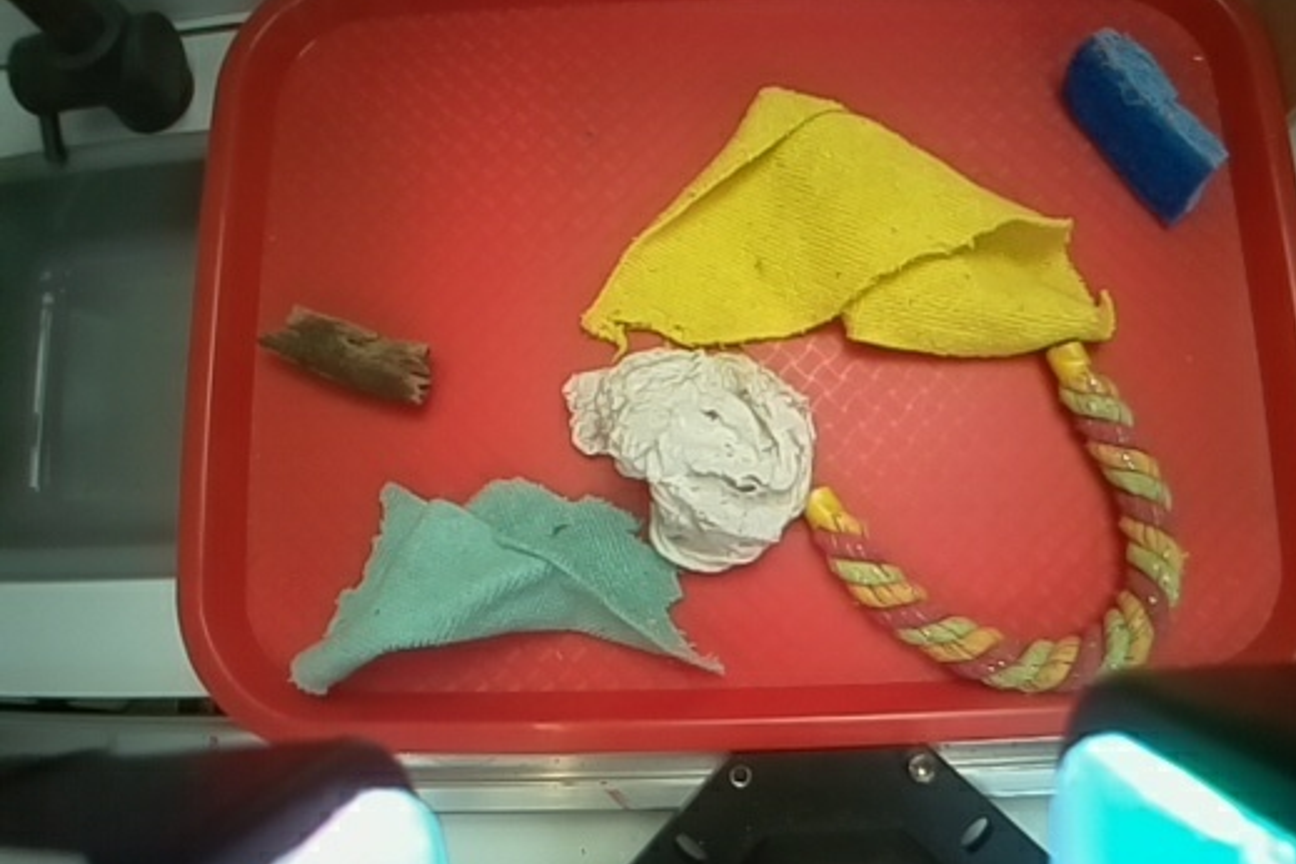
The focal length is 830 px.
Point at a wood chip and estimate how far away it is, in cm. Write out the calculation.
Location: (353, 358)
Edge pixels: (339, 385), (356, 325)
Span in pixels = √((356 − 339)² + (385 − 325)²) = 62 px
Real span ≈ 2.2 cm
Distance = focal length × real span / span in pixels = 830 × 2.2 / 62 = 29.5 cm
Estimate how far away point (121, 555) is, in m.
0.294
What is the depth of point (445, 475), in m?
0.289
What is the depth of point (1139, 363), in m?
0.291
